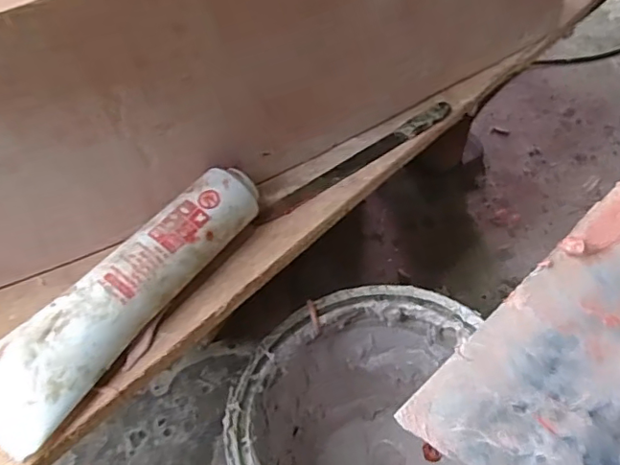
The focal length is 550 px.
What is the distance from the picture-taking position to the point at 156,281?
0.906ft

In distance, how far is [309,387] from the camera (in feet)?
1.332

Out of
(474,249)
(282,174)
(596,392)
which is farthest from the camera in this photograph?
(474,249)

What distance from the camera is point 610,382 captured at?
16.7cm

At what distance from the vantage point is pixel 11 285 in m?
0.322

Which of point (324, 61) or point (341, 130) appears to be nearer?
point (324, 61)

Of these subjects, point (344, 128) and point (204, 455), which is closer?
point (344, 128)

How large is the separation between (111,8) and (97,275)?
0.394 ft

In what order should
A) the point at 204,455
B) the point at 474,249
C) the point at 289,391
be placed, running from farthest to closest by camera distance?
the point at 474,249 → the point at 204,455 → the point at 289,391

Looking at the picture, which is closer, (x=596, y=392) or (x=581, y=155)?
(x=596, y=392)

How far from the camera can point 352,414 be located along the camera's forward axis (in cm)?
46.2

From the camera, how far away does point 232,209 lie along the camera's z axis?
298 mm

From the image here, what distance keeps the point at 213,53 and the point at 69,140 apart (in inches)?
3.16

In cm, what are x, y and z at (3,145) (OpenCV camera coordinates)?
(-13.7, -3.9, 26.9)

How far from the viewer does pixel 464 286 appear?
1.890 feet

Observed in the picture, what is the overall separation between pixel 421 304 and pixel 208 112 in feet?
0.558

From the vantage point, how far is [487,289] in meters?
0.570

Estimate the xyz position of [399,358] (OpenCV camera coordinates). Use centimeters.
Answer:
(6.8, 9.4, 40.4)

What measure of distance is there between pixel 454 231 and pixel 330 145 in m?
0.332

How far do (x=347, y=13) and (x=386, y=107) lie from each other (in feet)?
0.236

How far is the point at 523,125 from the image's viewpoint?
74.1cm

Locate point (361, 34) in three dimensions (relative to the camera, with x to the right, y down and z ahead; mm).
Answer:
(31, -114, 319)

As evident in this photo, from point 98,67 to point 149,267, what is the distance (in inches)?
3.68
